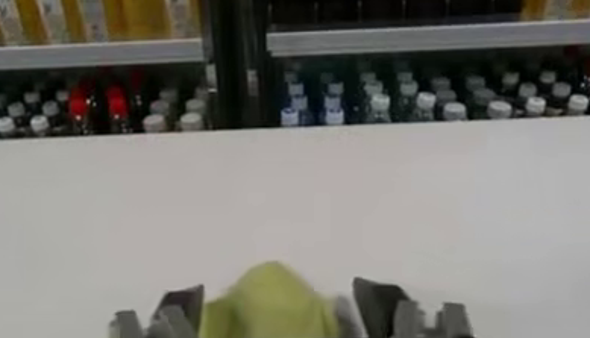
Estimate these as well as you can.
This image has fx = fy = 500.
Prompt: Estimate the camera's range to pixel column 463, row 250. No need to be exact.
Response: 0.26 meters

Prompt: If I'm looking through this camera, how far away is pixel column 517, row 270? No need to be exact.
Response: 0.25 meters

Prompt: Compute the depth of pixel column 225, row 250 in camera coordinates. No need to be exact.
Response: 0.26 meters

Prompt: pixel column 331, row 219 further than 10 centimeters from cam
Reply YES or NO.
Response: YES

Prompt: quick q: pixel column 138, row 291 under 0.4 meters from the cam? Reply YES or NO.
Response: YES

